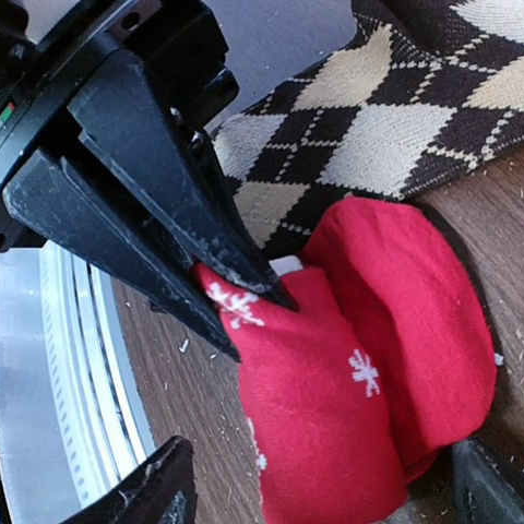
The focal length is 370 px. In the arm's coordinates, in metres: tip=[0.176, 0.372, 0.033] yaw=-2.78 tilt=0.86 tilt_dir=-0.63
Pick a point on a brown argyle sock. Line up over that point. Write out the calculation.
Brown argyle sock: at (443, 84)
Going straight down, the gripper lands at: (322, 458)
Gap right in the picture ≈ 0.044 m
Gap up in the picture ≈ 0.114 m
Picture right, in the arm's axes = (cos(yaw), sin(yaw)) = (cos(-2.78), sin(-2.78)) = (-0.935, -0.354)
Picture up, in the arm's axes = (-sin(yaw), cos(yaw)) = (0.354, -0.935)
Move = gap right * picture right + gap up * picture up = 0.044 * (-0.935, -0.354) + 0.114 * (0.354, -0.935) = (-0.001, -0.122) m
Target = tip + move = (0.176, 0.372) + (-0.001, -0.122) = (0.175, 0.250) m
Distance to move = sqrt((-0.001)^2 + (-0.122)^2) = 0.122 m
Lined up to begin with (within 0.02 m)? 0.122 >= 0.02, so no
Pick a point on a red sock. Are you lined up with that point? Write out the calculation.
Red sock: at (404, 292)
Going straight down, the gripper lands at: (322, 458)
Gap right in the picture ≈ 0.023 m
Gap up in the picture ≈ 0.046 m
Picture right, in the arm's axes = (cos(yaw), sin(yaw)) = (cos(-2.78), sin(-2.78)) = (-0.935, -0.354)
Picture up, in the arm's axes = (-sin(yaw), cos(yaw)) = (0.354, -0.935)
Move = gap right * picture right + gap up * picture up = 0.023 * (-0.935, -0.354) + 0.046 * (0.354, -0.935) = (-0.005, -0.051) m
Target = tip + move = (0.176, 0.372) + (-0.005, -0.051) = (0.171, 0.321) m
Distance to move = sqrt((-0.005)^2 + (-0.051)^2) = 0.051 m
Lined up (within 0.02 m)? 0.051 >= 0.02, so no
